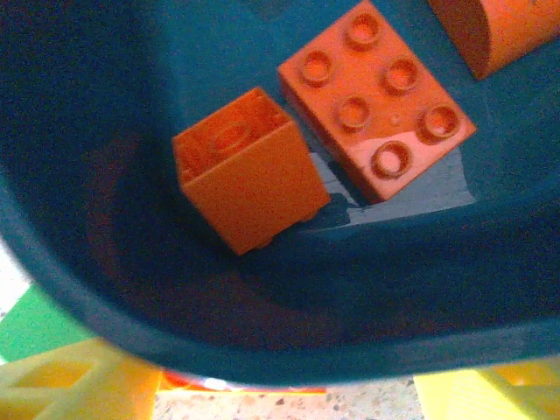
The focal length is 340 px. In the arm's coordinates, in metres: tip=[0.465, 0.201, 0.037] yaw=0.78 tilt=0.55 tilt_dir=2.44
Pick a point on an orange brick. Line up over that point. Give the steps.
Orange brick: at (383, 117)
Where the gripper would land: (289, 323)
Error right in the image ≈ 0.027 m
Error up in the image ≈ 0.060 m
Image right, in the arm's axes = (cos(yaw), sin(yaw)) = (cos(0.78), sin(0.78)) = (0.711, 0.703)
Image up, in the arm's axes = (-sin(yaw), cos(yaw)) = (-0.703, 0.711)
Move = error right × image right + error up × image up = 0.027 × (0.711, 0.703) + 0.060 × (-0.703, 0.711) = (-0.023, 0.062) m
New position = tip + move = (0.465, 0.201) + (-0.023, 0.062) = (0.442, 0.263) m
Distance to move = √((-0.023)² + 0.062²) = 0.066 m
Lined up already (within 0.02 m)? 0.066 ≥ 0.02, so no
